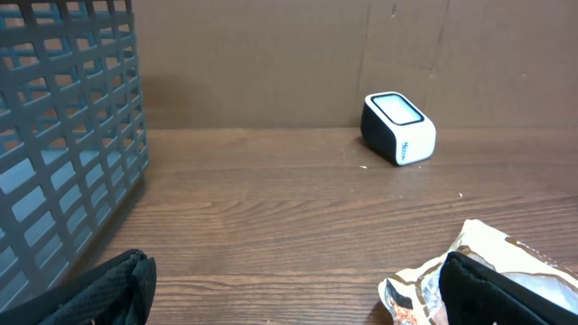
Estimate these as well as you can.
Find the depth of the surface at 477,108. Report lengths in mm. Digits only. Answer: 622
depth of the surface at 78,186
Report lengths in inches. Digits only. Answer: 10.0
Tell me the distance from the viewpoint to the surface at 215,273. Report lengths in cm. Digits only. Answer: 29.9
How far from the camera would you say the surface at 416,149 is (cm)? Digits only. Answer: 48.8
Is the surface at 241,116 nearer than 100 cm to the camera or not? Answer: Yes
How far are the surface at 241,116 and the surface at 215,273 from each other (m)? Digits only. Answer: 0.387
